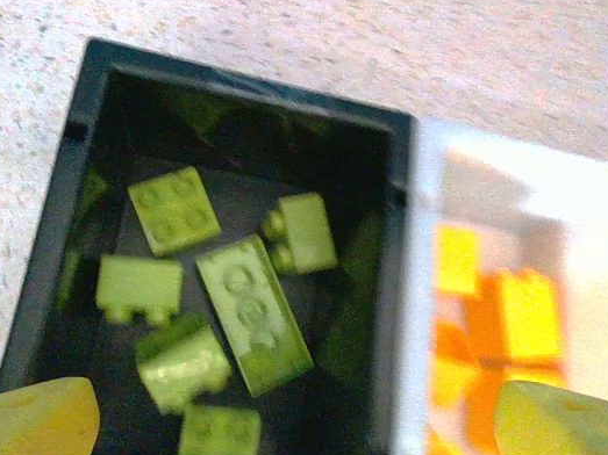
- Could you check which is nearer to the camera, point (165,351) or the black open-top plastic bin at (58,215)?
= black open-top plastic bin at (58,215)
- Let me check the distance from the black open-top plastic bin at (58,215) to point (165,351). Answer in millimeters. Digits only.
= 68
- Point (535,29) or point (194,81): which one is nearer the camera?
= point (194,81)
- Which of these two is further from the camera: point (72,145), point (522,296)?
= point (522,296)
